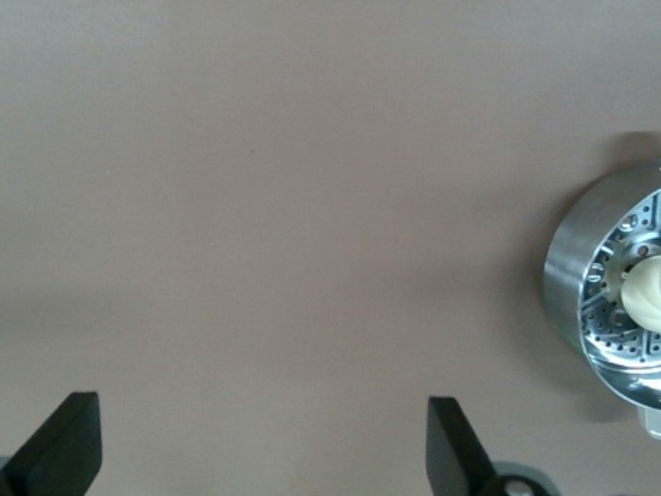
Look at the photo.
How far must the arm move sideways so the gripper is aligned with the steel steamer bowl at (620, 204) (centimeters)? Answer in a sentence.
Measured sideways from the fingers, the position of the steel steamer bowl at (620, 204) is 29.5 centimeters right.
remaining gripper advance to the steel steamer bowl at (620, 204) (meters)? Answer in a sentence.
Depth-wise, along the approach, the steel steamer bowl at (620, 204) lies in front of the fingers by 0.332 meters.
